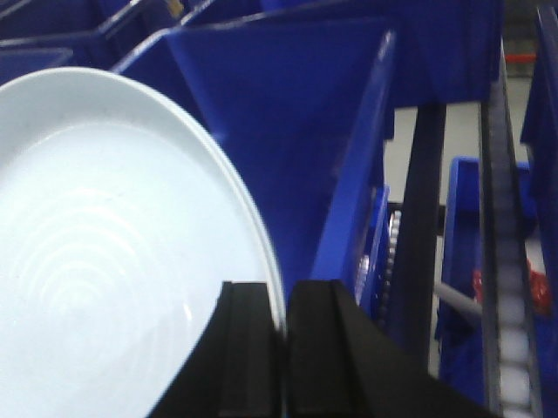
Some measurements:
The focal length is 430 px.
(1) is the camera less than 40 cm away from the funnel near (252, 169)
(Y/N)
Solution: I can't tell, because I don't see any funnel.
(2) Give the pixel coordinates of the large white plate.
Solution: (105, 262)
